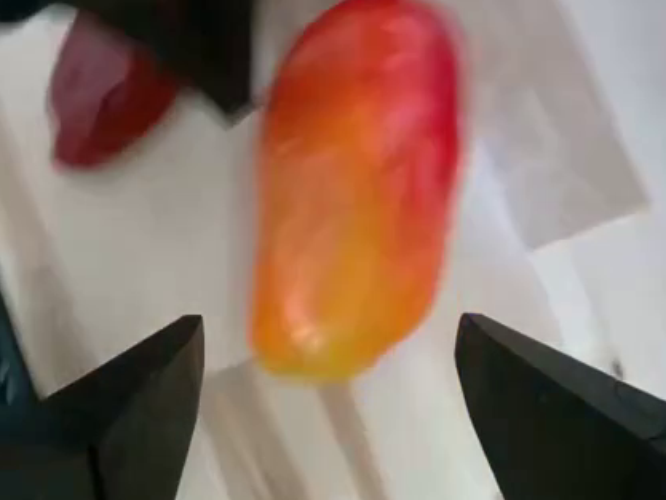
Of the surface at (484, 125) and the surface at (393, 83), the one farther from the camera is the surface at (484, 125).
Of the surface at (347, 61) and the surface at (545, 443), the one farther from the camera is the surface at (347, 61).
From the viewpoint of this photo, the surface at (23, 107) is one hundred eighty-eight millimetres away.
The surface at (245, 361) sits one hundred eighty-one millimetres from the camera.
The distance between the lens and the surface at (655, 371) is one hundred eighty-four millimetres.
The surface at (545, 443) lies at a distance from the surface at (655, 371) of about one hundred thirty millimetres.
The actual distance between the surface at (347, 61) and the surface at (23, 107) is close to one hundred thirty-two millimetres.
